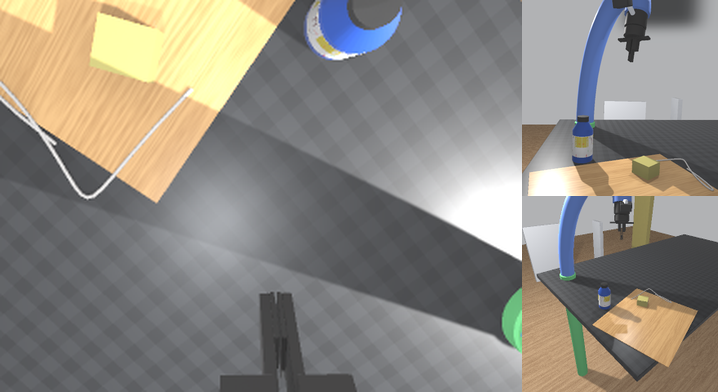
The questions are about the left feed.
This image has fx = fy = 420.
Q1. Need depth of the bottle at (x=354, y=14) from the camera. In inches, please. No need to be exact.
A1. Somewhere near 10 inches.

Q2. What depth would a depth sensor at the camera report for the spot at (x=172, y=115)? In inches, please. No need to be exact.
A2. Somewhere near 15 inches.

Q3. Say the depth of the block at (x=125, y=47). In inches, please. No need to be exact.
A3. The camera is 13 inches from the block at (x=125, y=47).

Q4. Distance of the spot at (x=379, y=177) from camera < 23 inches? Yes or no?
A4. yes

